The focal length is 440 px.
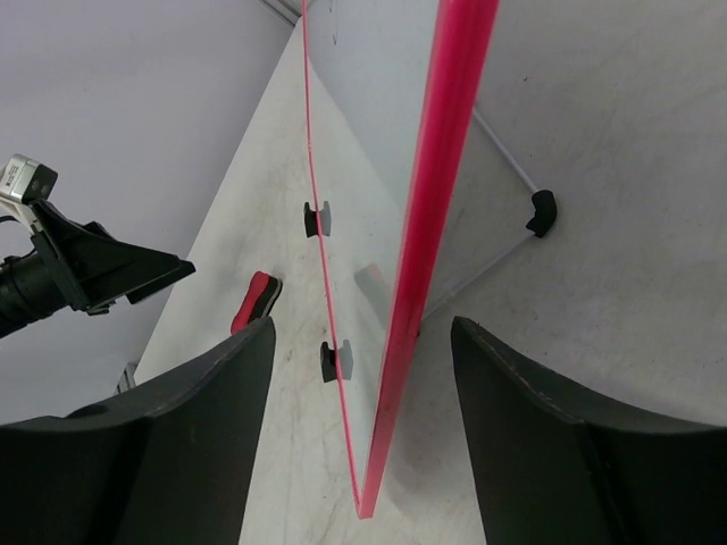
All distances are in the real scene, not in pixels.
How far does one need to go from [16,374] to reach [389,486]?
747 millimetres

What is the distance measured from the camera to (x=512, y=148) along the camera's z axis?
27.2cm

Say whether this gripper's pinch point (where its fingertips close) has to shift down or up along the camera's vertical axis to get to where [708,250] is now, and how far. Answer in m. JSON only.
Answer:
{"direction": "up", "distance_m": 0.029}

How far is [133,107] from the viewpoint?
0.724 metres

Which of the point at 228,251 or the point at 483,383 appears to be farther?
the point at 228,251

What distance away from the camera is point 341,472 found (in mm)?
284

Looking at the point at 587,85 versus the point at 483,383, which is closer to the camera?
the point at 483,383

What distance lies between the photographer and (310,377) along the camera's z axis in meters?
0.353

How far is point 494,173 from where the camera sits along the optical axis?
0.905 feet

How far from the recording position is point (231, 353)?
0.106 metres

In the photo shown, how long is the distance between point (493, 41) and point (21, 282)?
443mm

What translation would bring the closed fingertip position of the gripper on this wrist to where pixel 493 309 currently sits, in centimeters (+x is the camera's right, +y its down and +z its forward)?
(7.1, -0.1, 9.0)

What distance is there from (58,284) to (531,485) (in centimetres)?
41.4

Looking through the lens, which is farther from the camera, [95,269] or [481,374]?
[95,269]

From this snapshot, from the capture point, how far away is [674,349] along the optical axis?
169 mm

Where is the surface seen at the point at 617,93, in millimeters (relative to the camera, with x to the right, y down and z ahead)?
(132, -97, 230)

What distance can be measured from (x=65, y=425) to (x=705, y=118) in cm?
24.7

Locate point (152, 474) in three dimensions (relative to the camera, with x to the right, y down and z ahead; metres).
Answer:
(-0.032, 0.029, 0.066)

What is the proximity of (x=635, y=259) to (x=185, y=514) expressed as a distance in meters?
0.195

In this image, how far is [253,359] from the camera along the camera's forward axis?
12.2 centimetres

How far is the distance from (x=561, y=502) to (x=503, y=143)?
0.251 metres

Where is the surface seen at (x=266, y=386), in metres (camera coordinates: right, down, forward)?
(-0.031, 0.034, 0.139)

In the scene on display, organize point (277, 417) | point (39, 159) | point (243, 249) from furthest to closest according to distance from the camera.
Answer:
point (39, 159) > point (243, 249) > point (277, 417)

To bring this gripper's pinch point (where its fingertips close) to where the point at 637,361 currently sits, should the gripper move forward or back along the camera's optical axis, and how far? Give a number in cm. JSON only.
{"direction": "forward", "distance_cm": 2.7}

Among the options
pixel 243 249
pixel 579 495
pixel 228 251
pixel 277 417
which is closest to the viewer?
pixel 579 495

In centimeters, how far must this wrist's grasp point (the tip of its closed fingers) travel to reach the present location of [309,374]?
21.9

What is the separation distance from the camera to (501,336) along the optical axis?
0.229m
